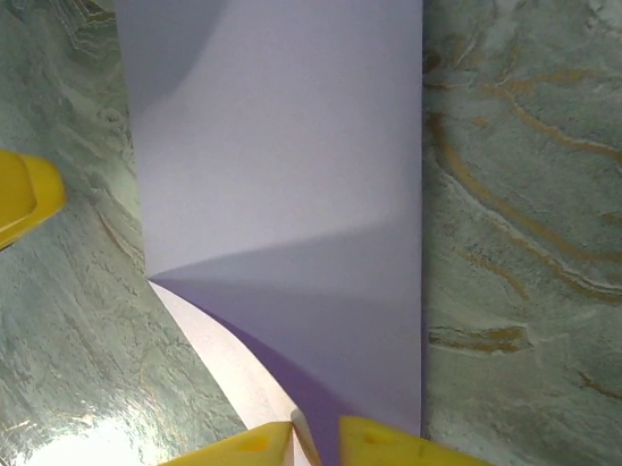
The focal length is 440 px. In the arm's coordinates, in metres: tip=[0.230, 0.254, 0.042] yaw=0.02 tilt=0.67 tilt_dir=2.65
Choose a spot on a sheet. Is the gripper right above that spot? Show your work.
Sheet: pixel (287, 170)
Spot straight below the gripper: (375, 396)
Error right in the picture ≈ -0.025 m
Error up in the picture ≈ 0.059 m
Picture right, in the arm's axes = (cos(yaw), sin(yaw)) = (cos(0.02), sin(0.02)) = (1.000, 0.020)
Picture up, in the arm's axes = (-sin(yaw), cos(yaw)) = (-0.020, 1.000)
Move = error right × picture right + error up × picture up = -0.025 × (1.000, 0.020) + 0.059 × (-0.020, 1.000) = (-0.026, 0.058) m
Goal = tip + move = (0.230, 0.254) + (-0.026, 0.058) = (0.204, 0.312) m
Length of the move = √((-0.026)² + 0.058²) = 0.064 m
Lined up (within 0.02 m)? 0.064 ≥ 0.02, so no
